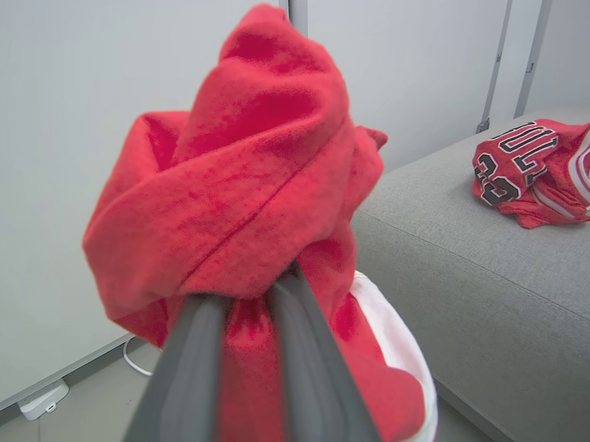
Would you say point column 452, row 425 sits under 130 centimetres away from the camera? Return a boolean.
True
